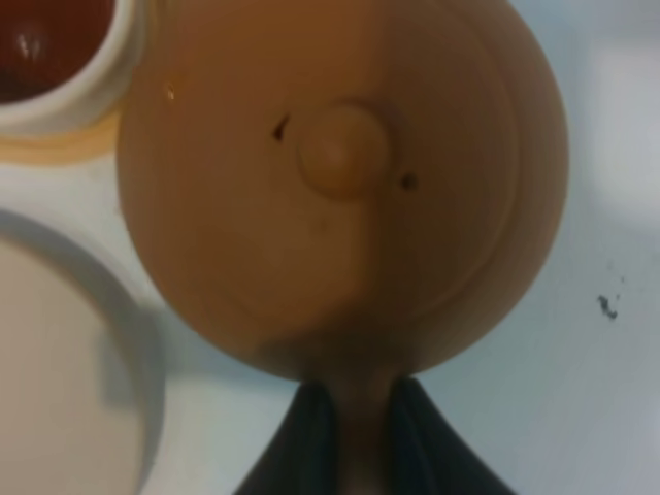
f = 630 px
**Question:** Point [569, 299] closer than 94 mm to the lens?
**Answer:** no

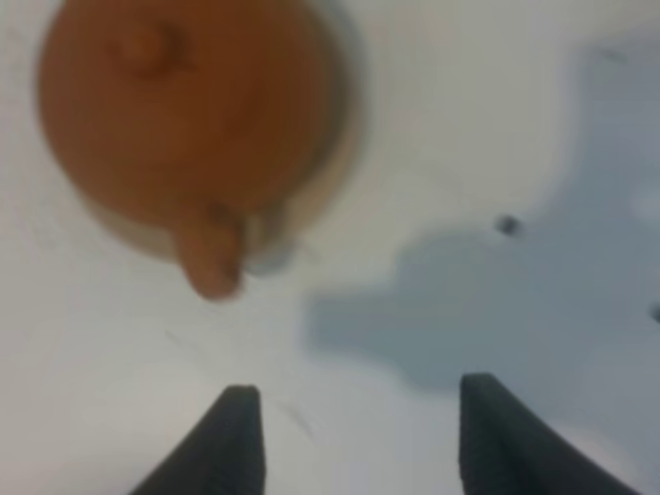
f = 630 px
**Question:** Point [91, 238] closer than 550 mm to the lens?
**Answer:** yes

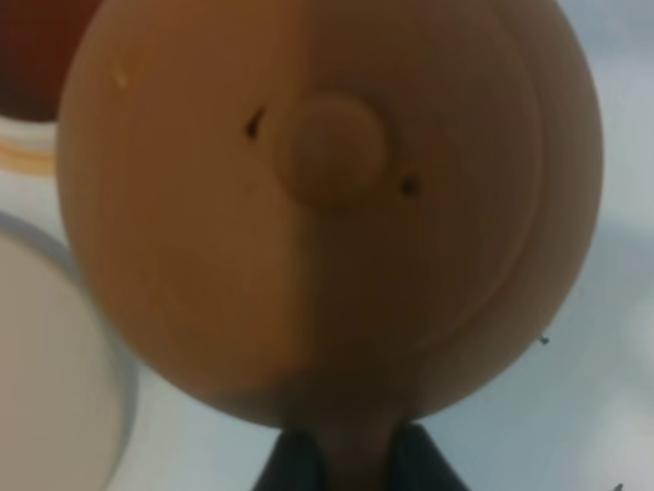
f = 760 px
**Question:** Point [553, 334] closer than 600 mm to the lens?
**Answer:** yes

